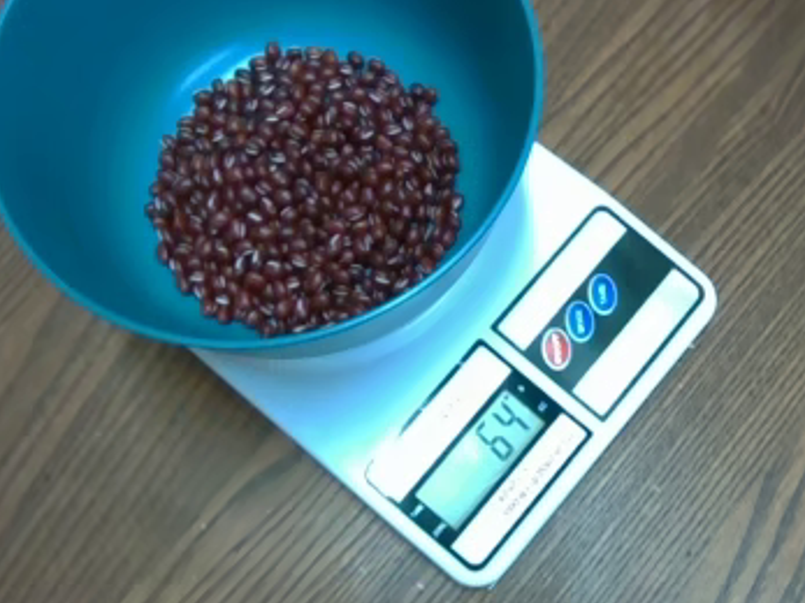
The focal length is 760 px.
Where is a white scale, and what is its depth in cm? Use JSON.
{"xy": [460, 416], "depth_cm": 28.1}
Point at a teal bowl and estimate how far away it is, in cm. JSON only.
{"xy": [103, 59], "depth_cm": 26.0}
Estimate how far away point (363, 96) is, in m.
0.280
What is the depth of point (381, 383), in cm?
28.2
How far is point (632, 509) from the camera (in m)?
0.291
